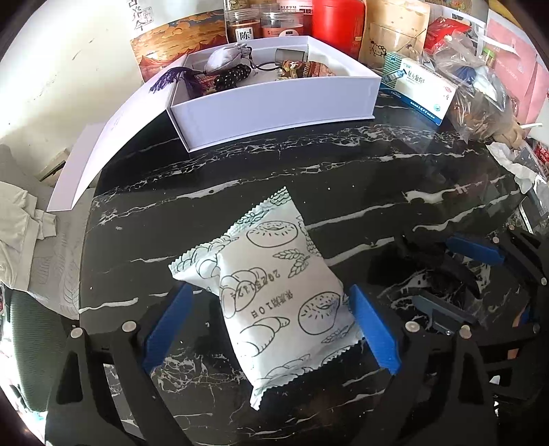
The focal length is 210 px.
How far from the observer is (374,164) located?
18.4cm

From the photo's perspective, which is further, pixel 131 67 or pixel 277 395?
pixel 131 67

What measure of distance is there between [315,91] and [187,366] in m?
0.257

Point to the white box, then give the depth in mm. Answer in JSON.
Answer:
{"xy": [275, 106], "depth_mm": 186}

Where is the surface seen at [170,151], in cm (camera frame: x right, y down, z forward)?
(-11.5, -8.0, 21.2)

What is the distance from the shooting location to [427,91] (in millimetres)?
200

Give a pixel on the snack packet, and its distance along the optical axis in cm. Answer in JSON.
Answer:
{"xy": [275, 295], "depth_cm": 9.2}

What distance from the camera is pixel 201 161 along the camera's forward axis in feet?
0.651

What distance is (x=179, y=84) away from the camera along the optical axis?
7.62 inches

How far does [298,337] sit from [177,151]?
21.4 centimetres

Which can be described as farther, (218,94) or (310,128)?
(310,128)

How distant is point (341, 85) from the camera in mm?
174

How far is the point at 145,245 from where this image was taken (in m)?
0.157

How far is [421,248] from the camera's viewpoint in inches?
5.52

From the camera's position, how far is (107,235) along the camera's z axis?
165 millimetres

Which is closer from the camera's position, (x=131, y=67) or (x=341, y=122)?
(x=341, y=122)

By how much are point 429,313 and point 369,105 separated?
8.74 inches

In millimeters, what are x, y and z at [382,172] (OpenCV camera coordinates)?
(107, -47, 179)

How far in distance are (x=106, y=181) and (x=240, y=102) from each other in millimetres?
192
